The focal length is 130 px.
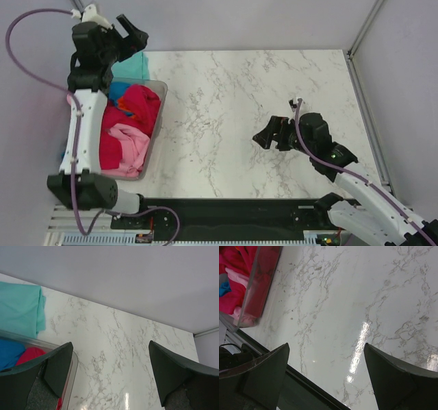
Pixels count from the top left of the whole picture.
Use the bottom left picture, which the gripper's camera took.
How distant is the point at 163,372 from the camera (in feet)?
0.35

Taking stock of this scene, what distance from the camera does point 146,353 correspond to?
0.66 meters

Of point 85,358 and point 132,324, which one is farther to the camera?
point 132,324

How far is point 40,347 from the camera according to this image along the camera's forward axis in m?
0.38

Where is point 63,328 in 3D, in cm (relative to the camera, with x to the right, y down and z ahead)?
(-18.2, 0.0, 51.2)

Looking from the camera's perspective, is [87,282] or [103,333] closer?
[87,282]

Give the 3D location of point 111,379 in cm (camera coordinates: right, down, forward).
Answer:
(0.0, 20.2, 52.8)

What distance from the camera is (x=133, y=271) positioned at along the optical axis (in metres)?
0.47

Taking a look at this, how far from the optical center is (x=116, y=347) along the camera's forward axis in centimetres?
59.1

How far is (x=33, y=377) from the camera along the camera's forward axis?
75 mm

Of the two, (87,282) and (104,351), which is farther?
(104,351)

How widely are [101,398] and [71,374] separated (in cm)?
17.7

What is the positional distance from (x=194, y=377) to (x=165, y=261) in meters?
0.45

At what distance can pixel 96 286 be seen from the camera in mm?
540

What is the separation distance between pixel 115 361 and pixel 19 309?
1.319ft

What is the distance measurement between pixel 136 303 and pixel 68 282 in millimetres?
316

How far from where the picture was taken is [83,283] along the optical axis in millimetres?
528
